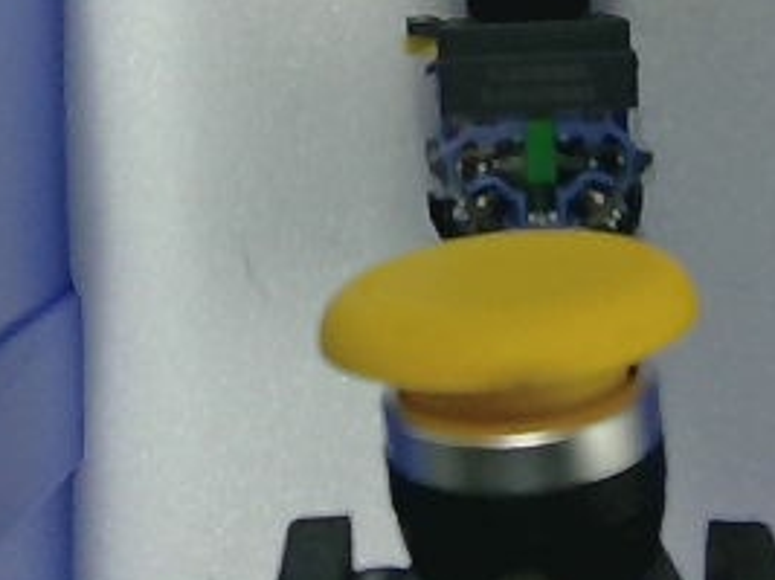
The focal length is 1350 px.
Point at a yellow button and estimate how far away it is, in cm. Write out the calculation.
Position in the image: (503, 311)
Opposite edges: (324, 335), (692, 286)
Apparent span = √((692 - 324)² + (335 - 286)²) = 371 px
Physical span ≈ 4.1 cm
Distance from the camera = focal length · physical span / apparent span = 1350 · 4.1 / 371 = 14.9 cm
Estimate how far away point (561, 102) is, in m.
0.234
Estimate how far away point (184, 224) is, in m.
0.259
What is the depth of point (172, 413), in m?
0.262
